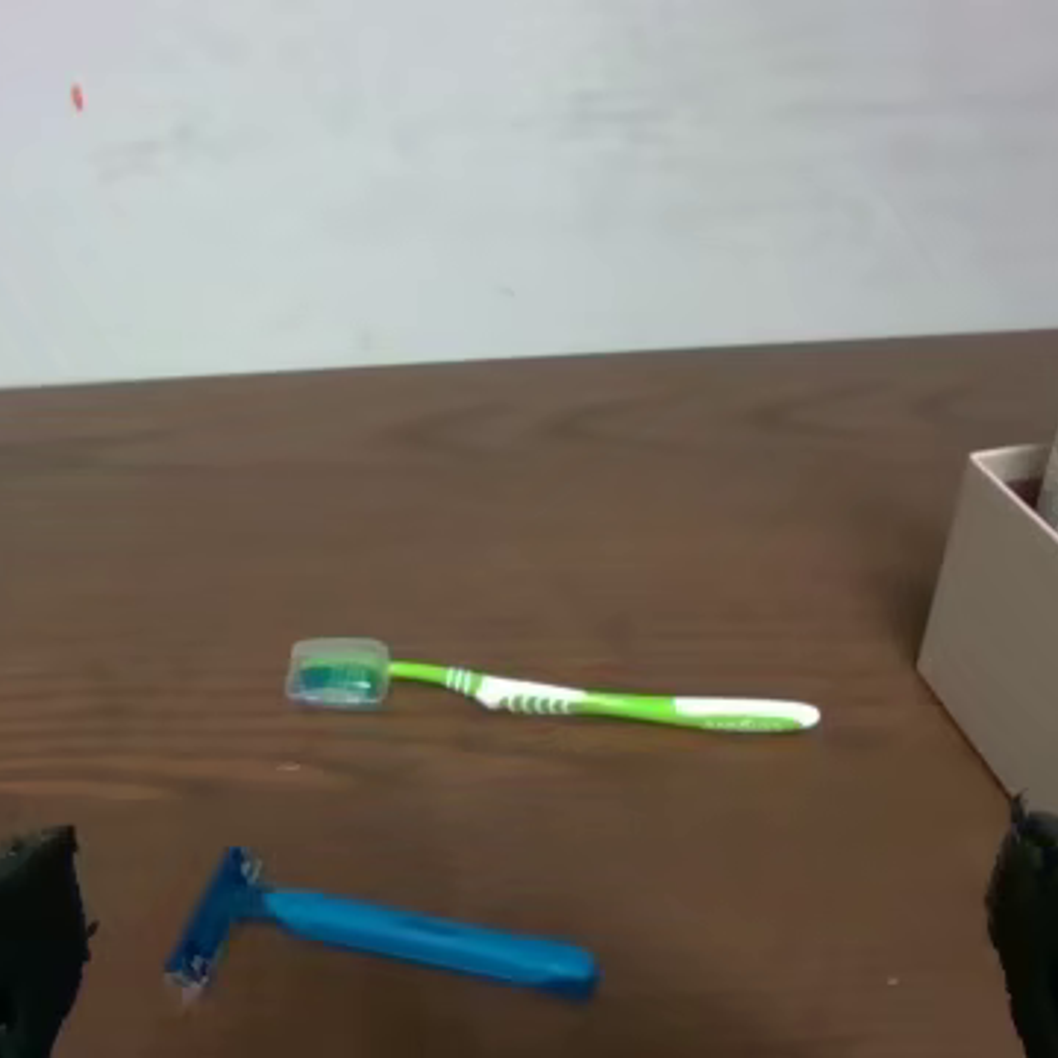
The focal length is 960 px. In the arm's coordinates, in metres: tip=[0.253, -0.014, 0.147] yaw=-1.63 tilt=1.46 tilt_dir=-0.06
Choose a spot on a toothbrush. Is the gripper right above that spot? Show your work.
Toothbrush: pixel (345, 671)
Spot straight below the gripper: below the image
Offset right in the image ≈ -0.064 m
Offset up in the image ≈ 0.203 m
Image right, in the arm's axes = (cos(yaw), sin(yaw)) = (cos(-1.63), sin(-1.63)) = (-0.059, -0.998)
Image up, in the arm's axes = (-sin(yaw), cos(yaw)) = (0.998, -0.059)
Move = offset right · image right + offset up · image up = -0.064 · (-0.059, -0.998) + 0.203 · (0.998, -0.059) = (0.206, 0.052) m
Target = tip + move = (0.253, -0.014) + (0.206, 0.052) = (0.459, 0.038) m
Length of the move = √(0.206² + 0.052²) = 0.212 m
Lined up (within 0.02 m)? 0.212 ≥ 0.02, so no
